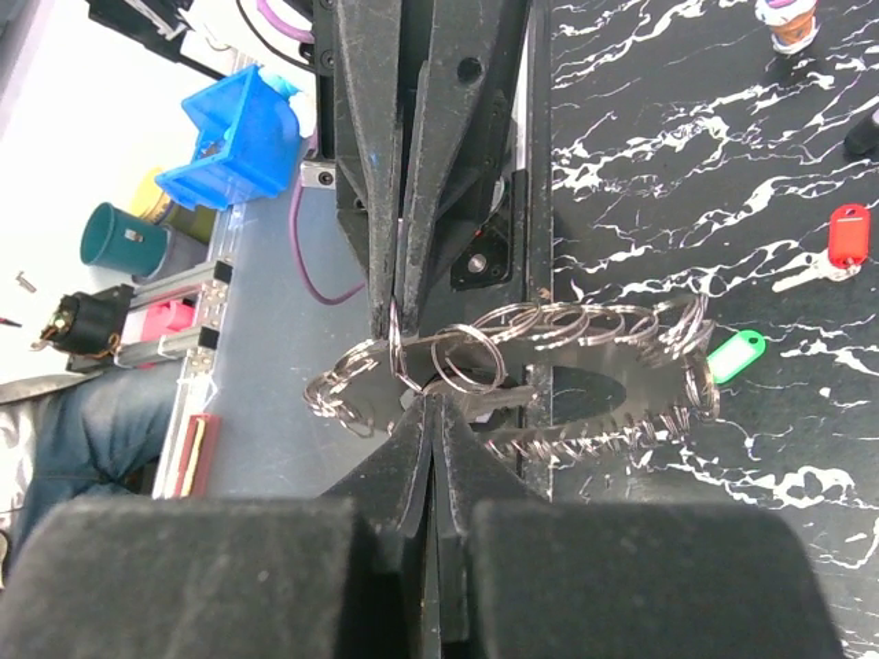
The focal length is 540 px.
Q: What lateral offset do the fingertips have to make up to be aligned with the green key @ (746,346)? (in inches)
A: right 8.8 in
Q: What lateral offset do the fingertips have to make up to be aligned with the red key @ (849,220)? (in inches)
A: right 11.4 in
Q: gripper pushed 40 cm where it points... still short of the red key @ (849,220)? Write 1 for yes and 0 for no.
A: 0
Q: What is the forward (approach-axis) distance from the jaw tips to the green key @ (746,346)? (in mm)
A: 164 mm
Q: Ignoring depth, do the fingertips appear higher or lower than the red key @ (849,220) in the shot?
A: lower
